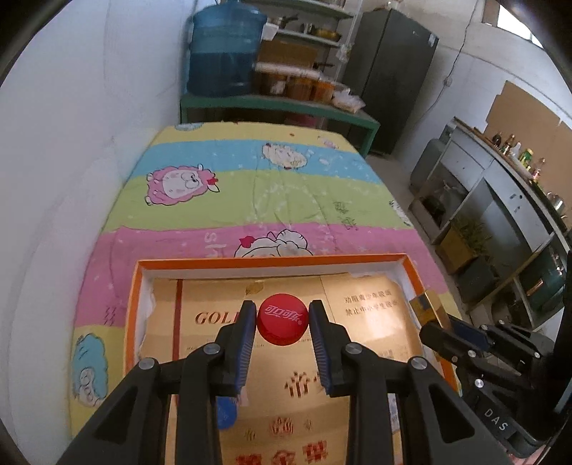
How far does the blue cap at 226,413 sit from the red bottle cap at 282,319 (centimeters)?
9.2
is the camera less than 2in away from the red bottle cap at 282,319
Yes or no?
No.
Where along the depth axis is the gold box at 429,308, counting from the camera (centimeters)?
13.7
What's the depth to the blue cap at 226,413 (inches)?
4.9
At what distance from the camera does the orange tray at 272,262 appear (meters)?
0.210
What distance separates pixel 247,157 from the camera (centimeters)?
37.9
